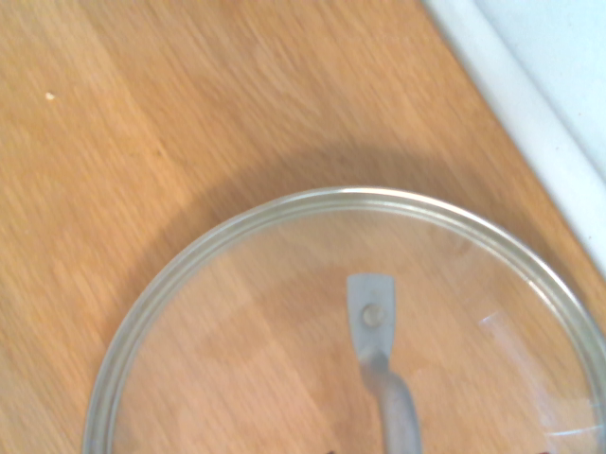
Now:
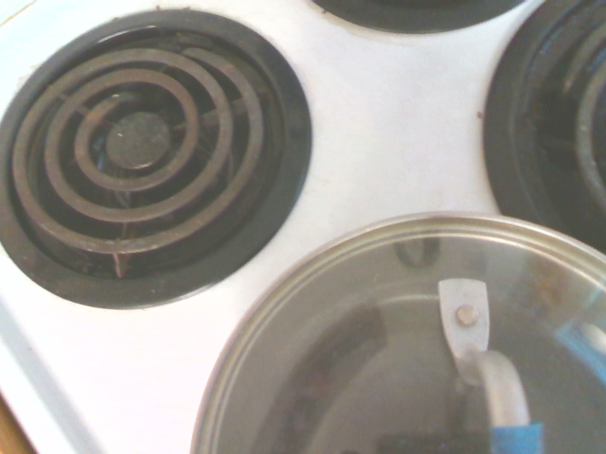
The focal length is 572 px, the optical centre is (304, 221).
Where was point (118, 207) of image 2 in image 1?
out of view
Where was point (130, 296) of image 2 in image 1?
out of view
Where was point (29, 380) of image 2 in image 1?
out of view
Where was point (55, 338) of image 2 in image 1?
out of view
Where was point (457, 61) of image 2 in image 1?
out of view
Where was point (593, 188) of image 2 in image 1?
out of view
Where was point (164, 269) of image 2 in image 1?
out of view
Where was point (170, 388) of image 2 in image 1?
out of view
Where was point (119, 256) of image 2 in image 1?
out of view
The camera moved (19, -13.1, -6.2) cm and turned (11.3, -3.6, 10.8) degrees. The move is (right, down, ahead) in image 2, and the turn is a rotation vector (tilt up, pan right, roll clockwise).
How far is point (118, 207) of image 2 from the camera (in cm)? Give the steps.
Same point in image 1: out of view, so can't triangulate
Depth ≈ 30.4 cm
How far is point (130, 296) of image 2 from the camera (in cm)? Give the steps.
Same point in image 1: out of view, so can't triangulate
Depth ≈ 28.9 cm
